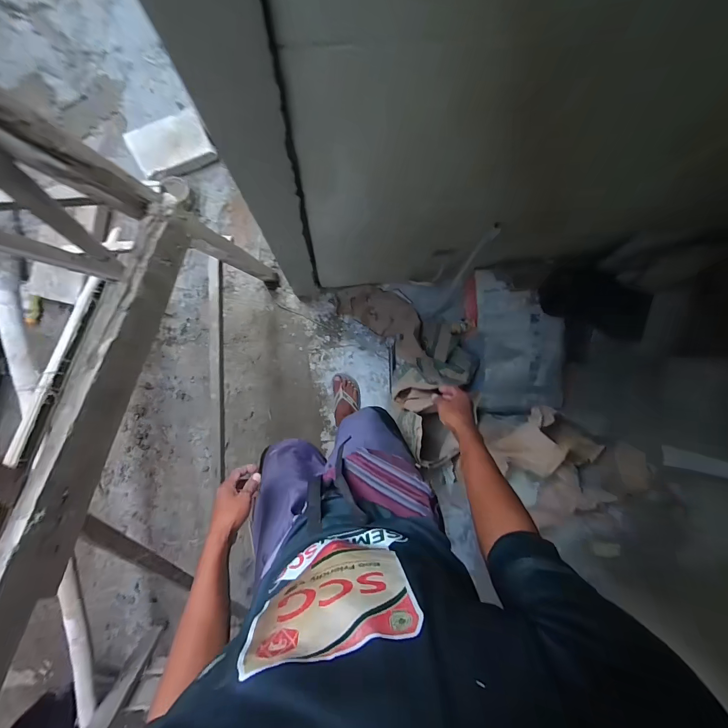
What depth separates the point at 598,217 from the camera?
140.9 centimetres

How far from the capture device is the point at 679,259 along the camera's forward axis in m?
1.178

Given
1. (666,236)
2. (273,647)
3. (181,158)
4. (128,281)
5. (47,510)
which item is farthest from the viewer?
(181,158)

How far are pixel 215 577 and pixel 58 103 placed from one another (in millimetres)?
1934

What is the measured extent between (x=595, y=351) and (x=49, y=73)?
8.348ft

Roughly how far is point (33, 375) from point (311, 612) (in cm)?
112.6

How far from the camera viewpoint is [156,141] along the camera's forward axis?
1348 mm

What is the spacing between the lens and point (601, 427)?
134.5cm

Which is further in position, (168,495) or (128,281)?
(168,495)

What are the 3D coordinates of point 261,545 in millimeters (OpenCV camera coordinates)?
(-194, 343, 635)

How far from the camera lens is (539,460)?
102.5 centimetres

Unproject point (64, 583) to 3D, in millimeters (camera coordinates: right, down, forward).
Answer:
(-907, 666, 1004)

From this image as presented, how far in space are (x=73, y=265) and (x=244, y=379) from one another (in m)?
0.727

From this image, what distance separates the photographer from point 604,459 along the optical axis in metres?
1.302

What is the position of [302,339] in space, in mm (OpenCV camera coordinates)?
(-268, -103, 1453)

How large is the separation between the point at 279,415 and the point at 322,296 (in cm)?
55.2

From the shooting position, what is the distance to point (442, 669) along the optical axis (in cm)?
20.4

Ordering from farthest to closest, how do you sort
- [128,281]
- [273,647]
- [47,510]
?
[128,281]
[47,510]
[273,647]

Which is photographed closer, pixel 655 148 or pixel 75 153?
pixel 75 153

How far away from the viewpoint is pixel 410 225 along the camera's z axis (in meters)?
1.291

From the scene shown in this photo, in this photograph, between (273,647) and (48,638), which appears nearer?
(273,647)

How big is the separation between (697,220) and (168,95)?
2.093 meters

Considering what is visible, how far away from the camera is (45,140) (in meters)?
0.403
